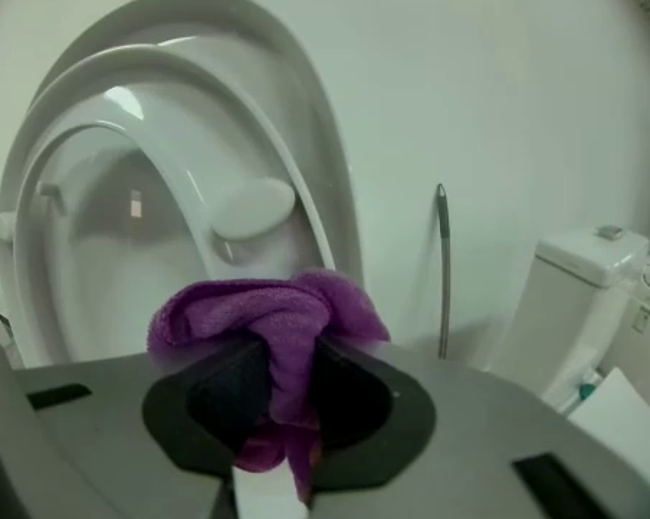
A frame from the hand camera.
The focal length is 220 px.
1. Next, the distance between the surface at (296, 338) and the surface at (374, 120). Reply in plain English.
The surface at (296, 338) and the surface at (374, 120) sit about 17.9 inches from each other.
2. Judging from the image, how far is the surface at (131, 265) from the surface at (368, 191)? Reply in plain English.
The surface at (368, 191) lies at a distance from the surface at (131, 265) of about 17.1 inches.
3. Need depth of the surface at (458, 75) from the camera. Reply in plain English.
In this image, the depth of the surface at (458, 75) is roughly 14.3 inches.
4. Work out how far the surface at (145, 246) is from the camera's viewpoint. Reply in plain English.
From where the picture was taken, the surface at (145, 246) is about 6.0 inches away.
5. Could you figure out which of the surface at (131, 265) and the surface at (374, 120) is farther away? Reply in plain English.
Between the surface at (131, 265) and the surface at (374, 120), the object deeper in the scene is the surface at (374, 120).
